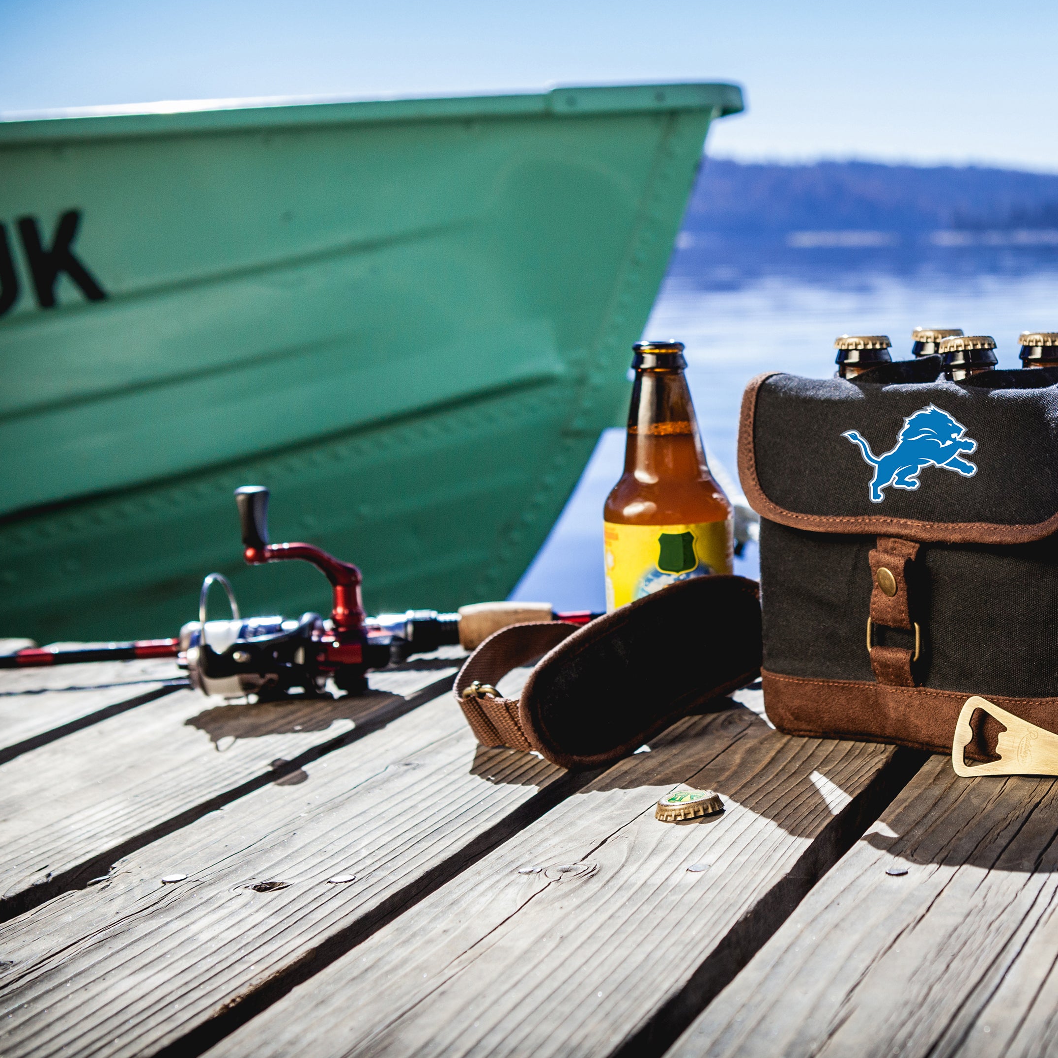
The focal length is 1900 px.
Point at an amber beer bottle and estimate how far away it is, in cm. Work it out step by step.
Position in the image: (663, 488)
Edge pixels: (656, 590), (663, 343)
Size in the image = √((663 − 656)² + (590 − 343)²) = 247 px
True size ≈ 12.7 cm
Distance from the camera = focal length × true size / size in the image = 1900 × 12.7 / 247 = 97.7 cm
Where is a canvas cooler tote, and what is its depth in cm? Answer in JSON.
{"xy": [1005, 553], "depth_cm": 83.1}
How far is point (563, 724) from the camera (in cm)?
87.2
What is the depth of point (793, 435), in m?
0.886
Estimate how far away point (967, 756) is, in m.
0.849
